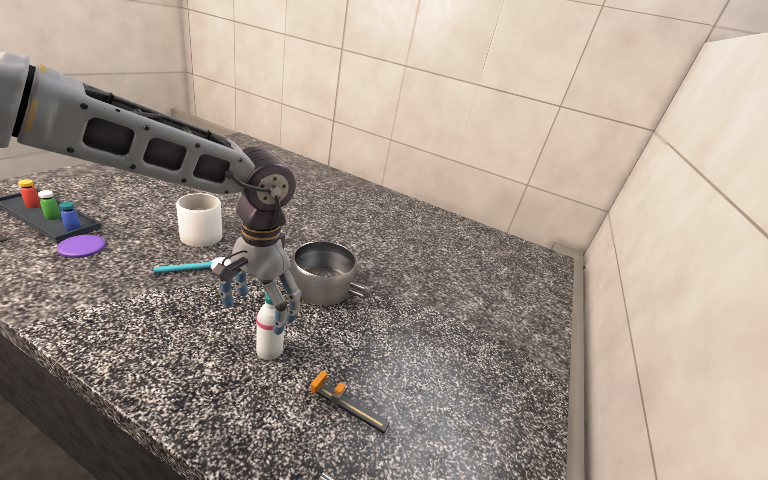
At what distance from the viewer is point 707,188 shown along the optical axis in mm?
788

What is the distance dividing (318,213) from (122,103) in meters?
1.072

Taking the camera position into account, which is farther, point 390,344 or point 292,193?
point 390,344

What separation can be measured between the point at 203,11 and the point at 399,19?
3.984 feet

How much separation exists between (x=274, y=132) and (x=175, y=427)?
1.818m

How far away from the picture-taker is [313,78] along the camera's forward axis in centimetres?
193.0

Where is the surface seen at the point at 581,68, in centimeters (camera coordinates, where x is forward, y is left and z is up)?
(141.0, -76.1, 66.1)

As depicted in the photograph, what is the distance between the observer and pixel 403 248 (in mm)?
1380

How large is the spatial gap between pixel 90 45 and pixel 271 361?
1965mm

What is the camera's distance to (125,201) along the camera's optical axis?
4.243ft

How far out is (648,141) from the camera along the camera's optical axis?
1.407 m

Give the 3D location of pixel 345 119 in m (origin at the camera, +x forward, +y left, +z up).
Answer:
(1.942, 0.204, 0.639)

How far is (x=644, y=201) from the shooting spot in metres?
1.161

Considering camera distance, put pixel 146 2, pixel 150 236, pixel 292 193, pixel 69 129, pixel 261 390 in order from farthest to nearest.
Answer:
pixel 146 2 → pixel 150 236 → pixel 261 390 → pixel 292 193 → pixel 69 129

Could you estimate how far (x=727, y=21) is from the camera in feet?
3.910

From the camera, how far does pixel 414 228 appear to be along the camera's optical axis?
1.533m

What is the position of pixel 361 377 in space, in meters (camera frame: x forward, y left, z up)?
(0.855, 0.053, -0.321)

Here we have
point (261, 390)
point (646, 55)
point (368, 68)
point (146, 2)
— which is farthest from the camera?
point (146, 2)

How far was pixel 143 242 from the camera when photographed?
1.121m

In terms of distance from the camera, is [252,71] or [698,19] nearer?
[698,19]

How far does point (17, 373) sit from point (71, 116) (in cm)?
128.4

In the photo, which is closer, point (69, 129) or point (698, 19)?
point (69, 129)

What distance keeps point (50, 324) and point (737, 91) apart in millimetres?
1645
